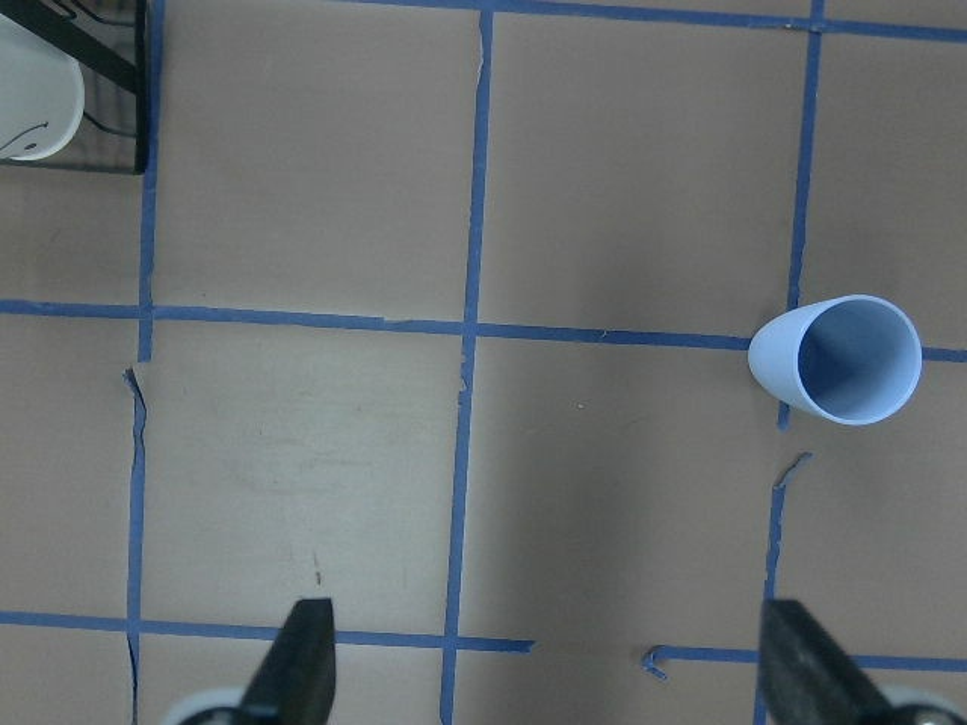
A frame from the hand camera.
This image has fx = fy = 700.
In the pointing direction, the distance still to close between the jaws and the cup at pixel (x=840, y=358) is 34 centimeters.
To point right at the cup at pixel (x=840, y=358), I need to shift 24 centimeters to the right and 3 centimeters up.
